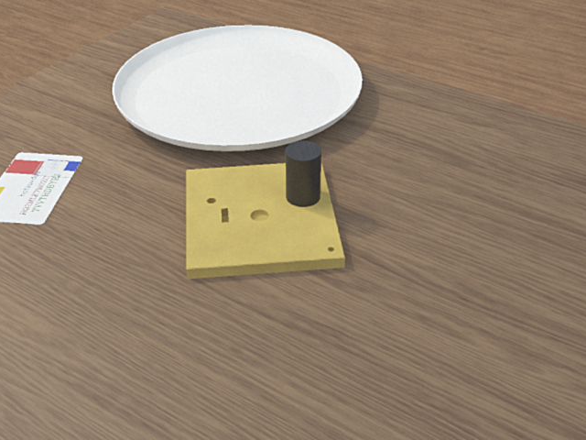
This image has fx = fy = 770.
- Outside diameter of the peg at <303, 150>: 2.5 centimeters
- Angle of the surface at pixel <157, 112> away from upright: 90°
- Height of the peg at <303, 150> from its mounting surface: 3.9 centimeters
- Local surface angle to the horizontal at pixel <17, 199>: 0°
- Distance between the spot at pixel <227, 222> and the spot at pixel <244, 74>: 22.0 centimeters
